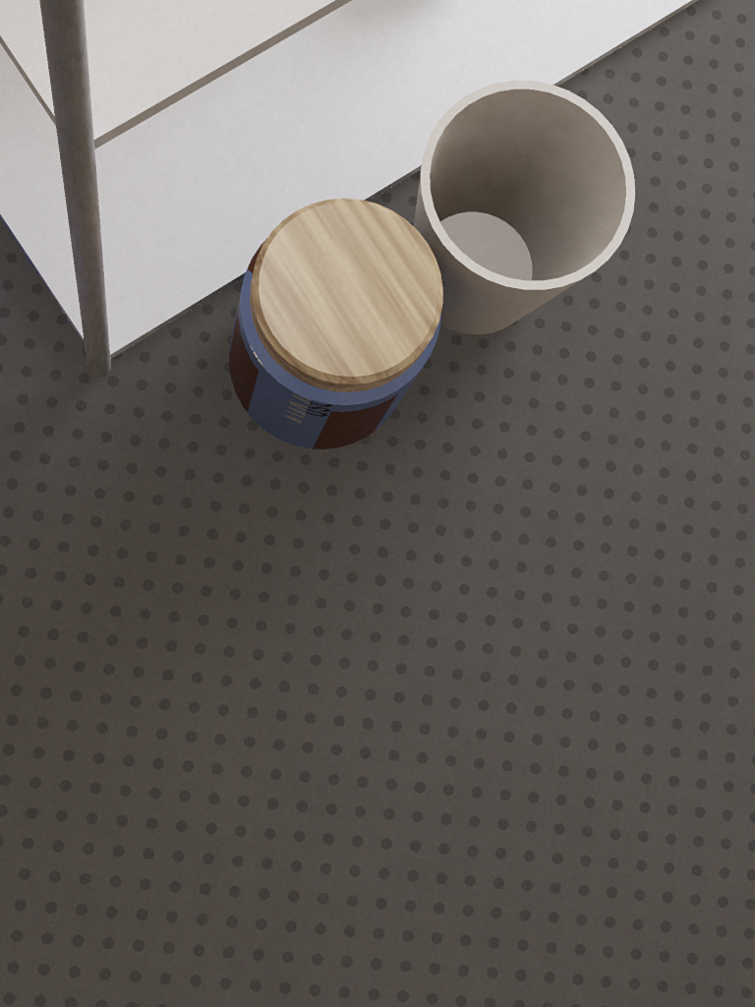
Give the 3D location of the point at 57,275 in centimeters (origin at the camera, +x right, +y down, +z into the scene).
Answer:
(-11.6, -8.3, 62.1)

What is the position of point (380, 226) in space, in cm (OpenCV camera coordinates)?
(0.1, -8.8, 54.3)

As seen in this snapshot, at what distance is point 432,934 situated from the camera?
0.607 m

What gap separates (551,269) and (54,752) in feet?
0.817

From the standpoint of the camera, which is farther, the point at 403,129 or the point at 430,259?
the point at 403,129

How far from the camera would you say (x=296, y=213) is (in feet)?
1.776

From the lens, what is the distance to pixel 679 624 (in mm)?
638

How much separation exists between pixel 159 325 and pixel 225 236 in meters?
0.042

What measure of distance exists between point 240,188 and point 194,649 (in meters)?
0.172

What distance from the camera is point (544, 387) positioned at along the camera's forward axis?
2.119 ft

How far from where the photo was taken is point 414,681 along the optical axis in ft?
2.037

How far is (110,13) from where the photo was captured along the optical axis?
0.420 metres

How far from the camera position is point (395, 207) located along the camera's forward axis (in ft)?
2.132

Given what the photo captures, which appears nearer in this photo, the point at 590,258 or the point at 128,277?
the point at 590,258

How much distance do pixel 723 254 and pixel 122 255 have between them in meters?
0.231

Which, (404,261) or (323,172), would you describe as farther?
(323,172)

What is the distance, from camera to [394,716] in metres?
0.618
